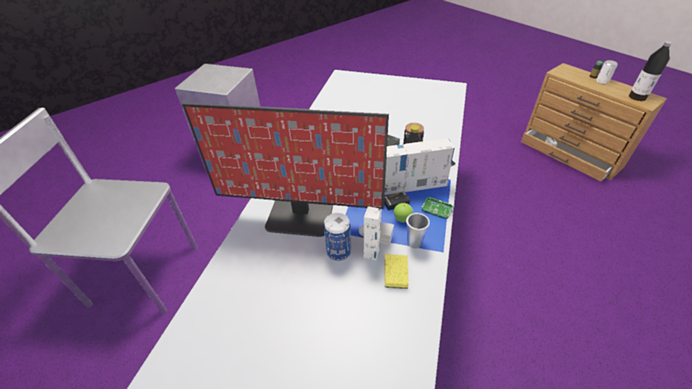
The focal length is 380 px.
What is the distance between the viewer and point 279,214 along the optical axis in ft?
4.397

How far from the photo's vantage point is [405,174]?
53.39 inches

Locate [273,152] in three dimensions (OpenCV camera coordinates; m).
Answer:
(-0.222, -0.128, 1.147)

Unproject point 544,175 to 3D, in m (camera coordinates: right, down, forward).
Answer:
(1.269, -0.121, 2.420)

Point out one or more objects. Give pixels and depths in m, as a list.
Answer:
- block (386,233): 1.211 m
- sponge (396,271): 1.136 m
- jar (337,236): 1.110 m

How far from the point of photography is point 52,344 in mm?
1693

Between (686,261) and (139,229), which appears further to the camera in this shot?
(686,261)

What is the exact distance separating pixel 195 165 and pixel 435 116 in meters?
1.678

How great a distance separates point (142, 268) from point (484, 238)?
6.005 feet

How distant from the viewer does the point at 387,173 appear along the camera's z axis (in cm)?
133.5

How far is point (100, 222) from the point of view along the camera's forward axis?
1595 mm

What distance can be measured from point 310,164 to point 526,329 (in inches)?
49.59

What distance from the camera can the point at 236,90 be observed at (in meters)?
2.129

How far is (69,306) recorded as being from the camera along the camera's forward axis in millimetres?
1832

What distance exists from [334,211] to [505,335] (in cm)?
98.3

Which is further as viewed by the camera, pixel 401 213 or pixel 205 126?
pixel 401 213

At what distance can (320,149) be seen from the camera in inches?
43.80

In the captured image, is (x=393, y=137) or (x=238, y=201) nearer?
(x=393, y=137)
